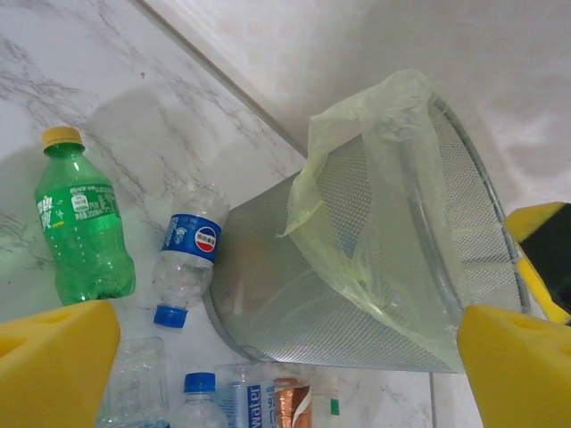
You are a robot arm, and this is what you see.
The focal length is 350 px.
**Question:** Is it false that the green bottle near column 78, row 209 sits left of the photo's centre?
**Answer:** no

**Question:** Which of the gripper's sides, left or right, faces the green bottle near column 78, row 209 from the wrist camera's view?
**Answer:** left

